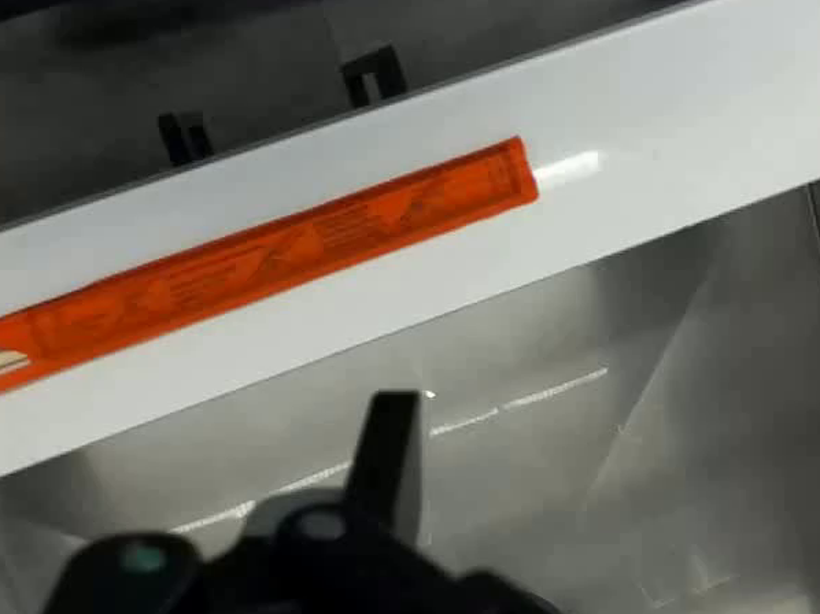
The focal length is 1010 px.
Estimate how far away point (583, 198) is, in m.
0.407
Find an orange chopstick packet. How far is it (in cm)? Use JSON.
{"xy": [254, 270], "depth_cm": 37.7}
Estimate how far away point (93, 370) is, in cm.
37.6
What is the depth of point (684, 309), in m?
0.618
